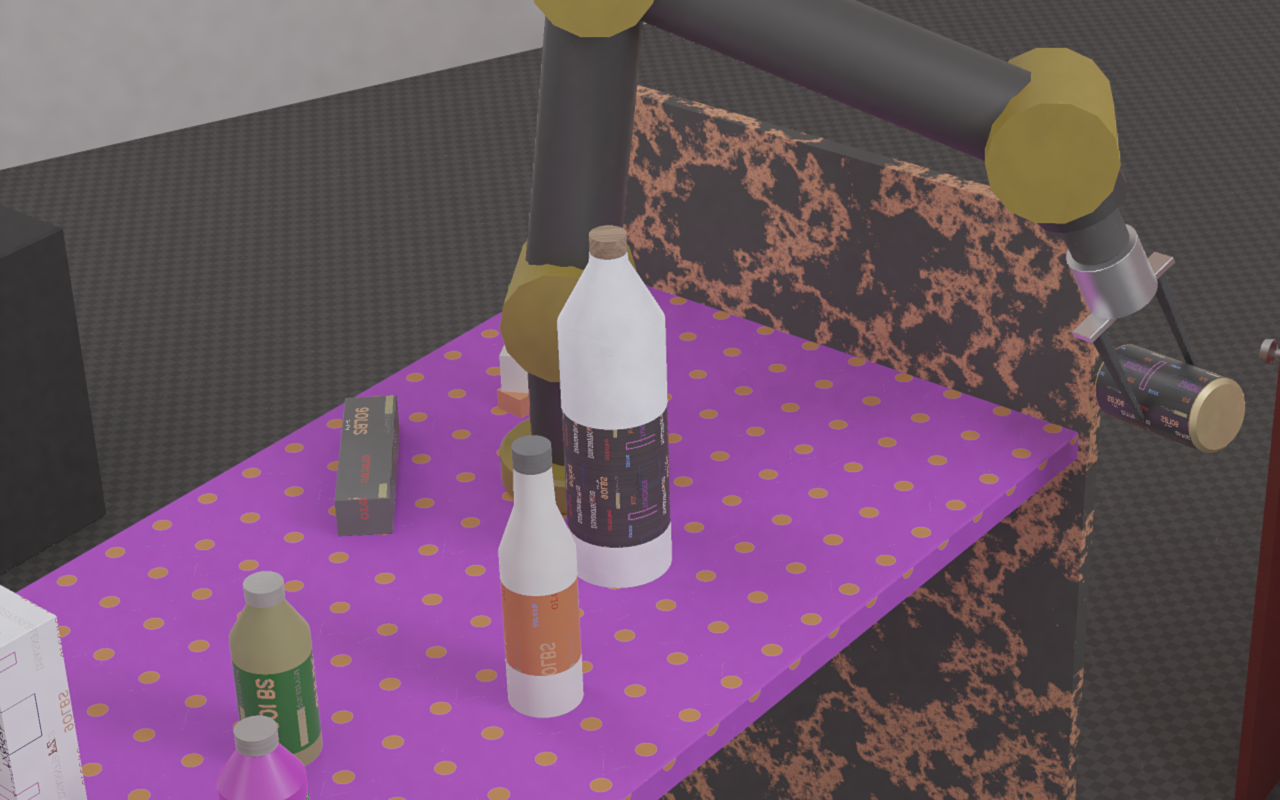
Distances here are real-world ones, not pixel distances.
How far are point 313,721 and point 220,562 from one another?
0.30 m

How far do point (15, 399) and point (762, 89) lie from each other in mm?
1872

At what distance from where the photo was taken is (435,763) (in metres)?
2.04

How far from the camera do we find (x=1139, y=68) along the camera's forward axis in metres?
4.97

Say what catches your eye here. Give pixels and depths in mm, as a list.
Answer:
- bottle [539, 591]: 2025 mm

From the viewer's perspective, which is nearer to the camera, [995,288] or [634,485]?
[634,485]

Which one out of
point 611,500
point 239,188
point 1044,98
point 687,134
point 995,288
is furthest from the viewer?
point 239,188

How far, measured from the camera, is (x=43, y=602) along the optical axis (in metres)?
2.25

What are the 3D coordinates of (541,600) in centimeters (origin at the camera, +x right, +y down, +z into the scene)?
(-7.5, 15.3, 202.9)

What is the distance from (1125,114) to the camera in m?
4.79

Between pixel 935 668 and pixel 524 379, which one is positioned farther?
pixel 935 668

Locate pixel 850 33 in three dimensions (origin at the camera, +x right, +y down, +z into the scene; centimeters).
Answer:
(16.7, -29.0, 209.9)

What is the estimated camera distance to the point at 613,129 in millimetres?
2191

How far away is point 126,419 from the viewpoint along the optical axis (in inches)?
154.80

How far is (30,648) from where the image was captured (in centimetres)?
187.6

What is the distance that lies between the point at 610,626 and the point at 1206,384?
542 mm

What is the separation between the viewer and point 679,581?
7.367ft

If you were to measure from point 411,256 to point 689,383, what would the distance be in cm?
189.4
